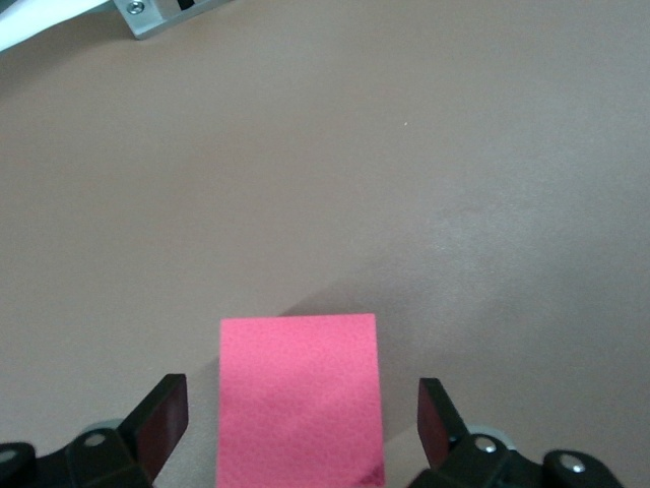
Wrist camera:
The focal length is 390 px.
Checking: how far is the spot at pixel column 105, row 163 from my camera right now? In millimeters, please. 235
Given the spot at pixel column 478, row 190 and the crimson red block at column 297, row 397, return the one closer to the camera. crimson red block at column 297, row 397
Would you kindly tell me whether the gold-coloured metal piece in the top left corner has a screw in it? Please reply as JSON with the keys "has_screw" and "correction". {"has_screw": true, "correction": "The metal piece is silver-grey, not gold."}
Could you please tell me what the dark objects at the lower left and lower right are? Black gripper fingers
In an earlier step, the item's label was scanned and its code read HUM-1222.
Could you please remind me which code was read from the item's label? HUM-1222
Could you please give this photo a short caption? Pink block between two gripper fingers
